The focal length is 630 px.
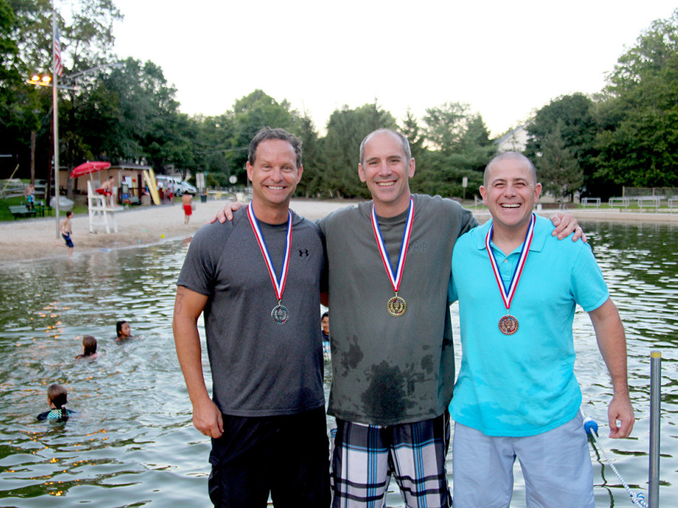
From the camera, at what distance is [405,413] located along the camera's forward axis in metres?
3.69

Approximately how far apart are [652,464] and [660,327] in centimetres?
1003

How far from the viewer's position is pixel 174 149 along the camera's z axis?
76.6m

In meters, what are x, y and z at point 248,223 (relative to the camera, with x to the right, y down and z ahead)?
(-0.53, -0.18, 3.72)

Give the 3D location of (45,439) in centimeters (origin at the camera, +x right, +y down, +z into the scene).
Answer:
(-342, 216, 738)

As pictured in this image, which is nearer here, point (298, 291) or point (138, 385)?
point (298, 291)

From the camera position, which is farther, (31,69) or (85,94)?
(85,94)

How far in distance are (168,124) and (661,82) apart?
2201 inches

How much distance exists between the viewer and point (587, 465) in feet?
11.2

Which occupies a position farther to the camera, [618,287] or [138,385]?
[618,287]

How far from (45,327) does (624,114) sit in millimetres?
68160

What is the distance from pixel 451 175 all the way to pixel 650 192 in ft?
66.2

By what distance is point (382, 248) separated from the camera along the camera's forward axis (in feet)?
12.2

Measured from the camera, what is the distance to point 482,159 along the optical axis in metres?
68.5

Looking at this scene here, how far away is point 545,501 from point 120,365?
833cm

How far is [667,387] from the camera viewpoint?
28.6ft

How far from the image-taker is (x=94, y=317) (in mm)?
13593

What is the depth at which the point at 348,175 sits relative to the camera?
2667 inches

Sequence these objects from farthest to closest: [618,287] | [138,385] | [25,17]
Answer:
1. [25,17]
2. [618,287]
3. [138,385]

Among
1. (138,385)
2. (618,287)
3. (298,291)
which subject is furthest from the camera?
(618,287)

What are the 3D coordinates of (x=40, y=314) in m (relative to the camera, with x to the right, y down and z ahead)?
(-6.55, 1.34, 13.92)

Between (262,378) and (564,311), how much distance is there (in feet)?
5.69

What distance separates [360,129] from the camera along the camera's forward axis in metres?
70.2
